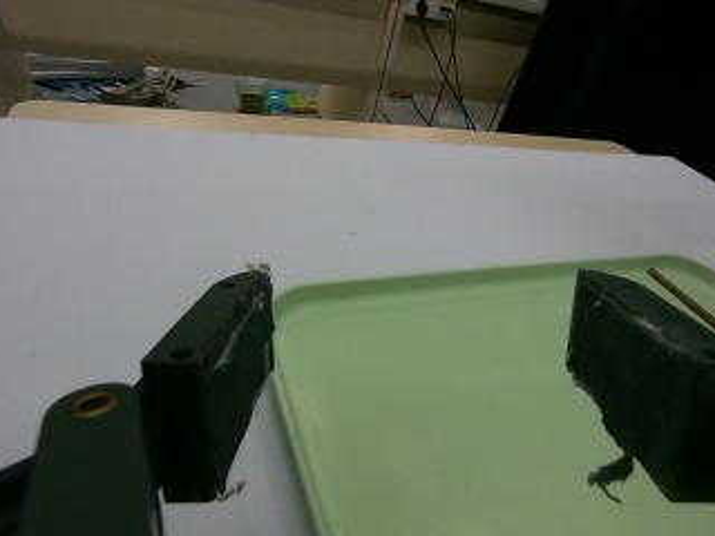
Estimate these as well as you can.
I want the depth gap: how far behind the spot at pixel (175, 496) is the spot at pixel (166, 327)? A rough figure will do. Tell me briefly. Approximately 18 cm.
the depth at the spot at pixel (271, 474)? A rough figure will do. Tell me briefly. 20 cm.
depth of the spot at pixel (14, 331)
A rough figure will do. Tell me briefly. 23 cm or so.
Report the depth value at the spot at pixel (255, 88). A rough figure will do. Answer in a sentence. It's 243 cm away.
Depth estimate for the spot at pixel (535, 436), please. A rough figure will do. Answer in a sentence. It's about 23 cm away.
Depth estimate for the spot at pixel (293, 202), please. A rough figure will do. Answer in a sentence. I'd say 37 cm.
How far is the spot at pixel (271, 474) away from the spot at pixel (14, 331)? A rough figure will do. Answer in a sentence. It comes to 14 cm.
